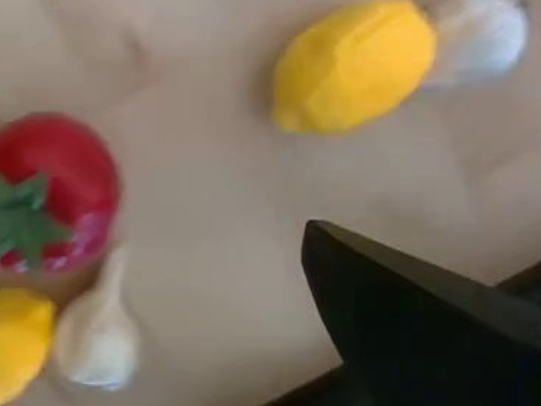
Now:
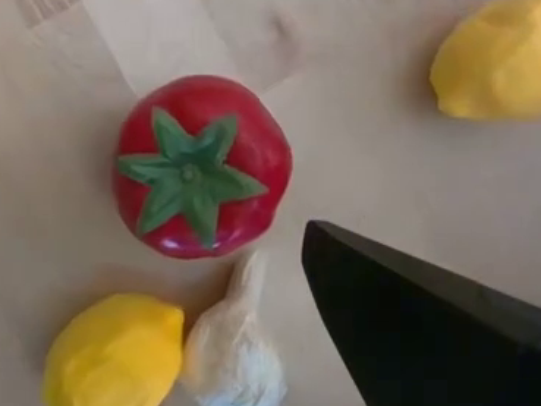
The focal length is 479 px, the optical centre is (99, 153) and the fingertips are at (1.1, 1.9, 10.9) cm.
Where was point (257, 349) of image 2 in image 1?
[108, 334]
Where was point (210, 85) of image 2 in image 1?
[42, 130]
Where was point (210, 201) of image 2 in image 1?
[35, 239]
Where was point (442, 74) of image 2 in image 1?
[277, 90]
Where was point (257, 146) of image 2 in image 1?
[77, 188]
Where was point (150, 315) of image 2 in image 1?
[15, 313]
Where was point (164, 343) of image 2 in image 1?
[28, 335]
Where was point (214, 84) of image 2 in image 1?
[47, 128]
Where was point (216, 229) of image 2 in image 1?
[44, 259]
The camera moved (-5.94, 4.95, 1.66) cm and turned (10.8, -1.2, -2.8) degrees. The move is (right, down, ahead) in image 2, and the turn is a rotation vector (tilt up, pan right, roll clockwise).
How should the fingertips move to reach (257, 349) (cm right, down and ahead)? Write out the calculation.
In image 1: (108, 334)
Lens distortion: small
Without the rotation = (108, 334) rotated by (-10.8, 1.2, 2.8) degrees = (107, 447)
Disparity in x = 107 − 257 = -150 px
Pixels from centre = 107 − 99 = 8 px
Depth = (focal length × move right − pixels from centre × move ahead) ÷ disparity = (479 × (-5.94) − 8 × 1.66) ÷ (-150) = (-2845.26 − 13.28) ÷ (-150) = -2858.54 ÷ (-150) = 19.1 cm
Right of the camera = (x − centre x) × depth ÷ focal length = (257 − 99) × 19.1 ÷ 479 = 6.3 cm
Down from the camera = (y − centre y) × depth ÷ focal length = (349 − 153) × 19.1 ÷ 479 = 7.8 cm
From the fingertips = (right, down, depth) − fingertips = (6.3, 7.8, 19.1) − (1.1, 1.9, 10.9) = (5.2, 5.9, 8.2) cm
Between the fingers? no
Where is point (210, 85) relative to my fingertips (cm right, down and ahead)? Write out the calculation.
In image 1: (42, 130)
Lens distortion: small
Without the rotation = (42, 130) rotated by (-10.8, 1.2, 2.8) degrees = (51, 218)
Disparity in x = 51 − 210 = -159 px
Pixels from centre = 51 − 99 = -48 px
Depth = (focal length × move right − pixels from centre × move ahead) ÷ disparity = (479 × (-5.94) − (-48) × 1.66) ÷ (-159) = (-2845.26 − (-79.68)) ÷ (-159) = -2765.58 ÷ (-159) = 17.4 cm
Right of the camera = (x − centre x) × depth ÷ focal length = (210 − 99) × 17.4 ÷ 479 = 4.0 cm
Down from the camera = (y − centre y) × depth ÷ focal length = (85 − 153) × 17.4 ÷ 479 = -2.5 cm
From the fingertips = (right, down, depth) − fingertips = (4.0, -2.5, 17.4) − (1.1, 1.9, 10.9) = (2.9, -4.4, 6.5) cm
Between the fingers? no
